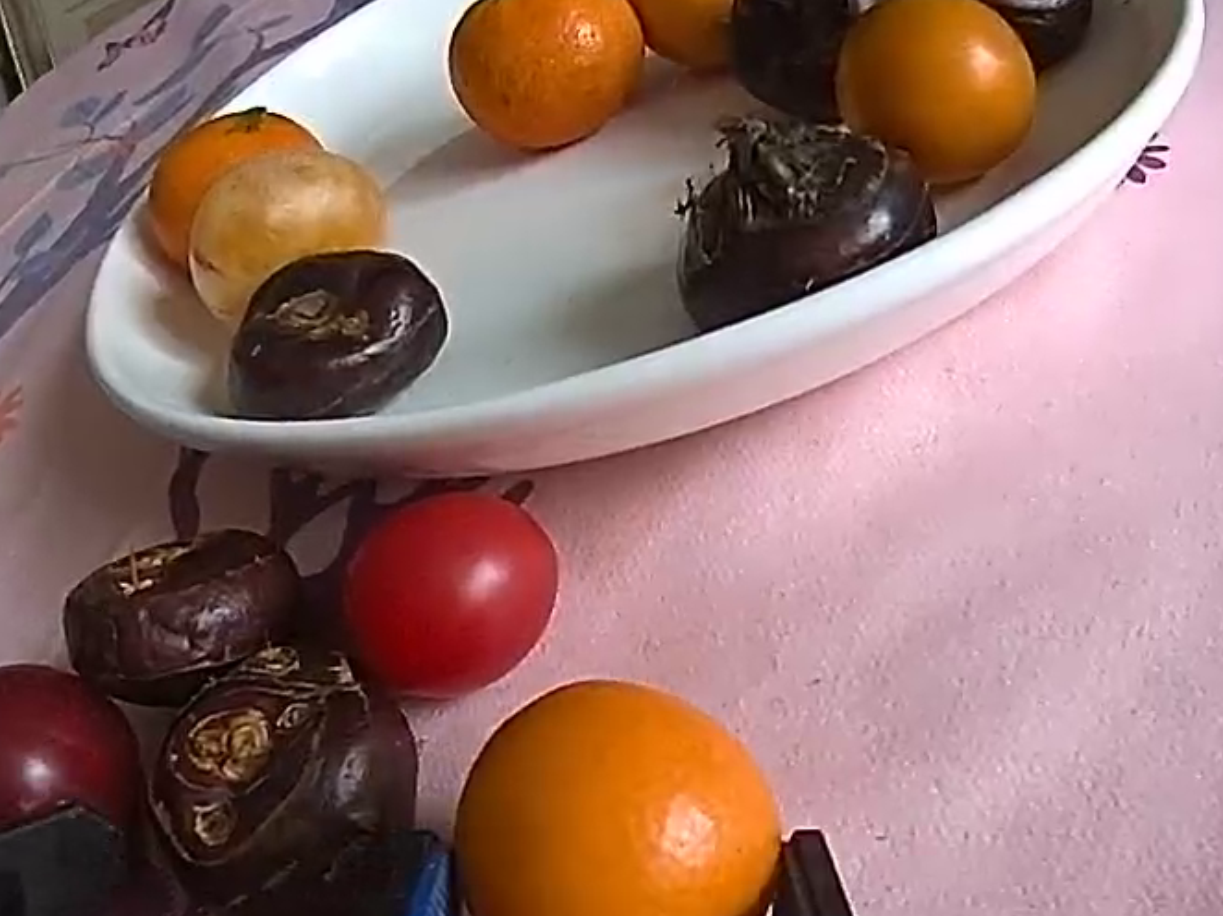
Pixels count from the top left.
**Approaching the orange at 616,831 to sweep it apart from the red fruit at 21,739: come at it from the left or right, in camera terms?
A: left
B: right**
A

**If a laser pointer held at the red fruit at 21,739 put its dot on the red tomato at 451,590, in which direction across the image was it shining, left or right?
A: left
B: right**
B

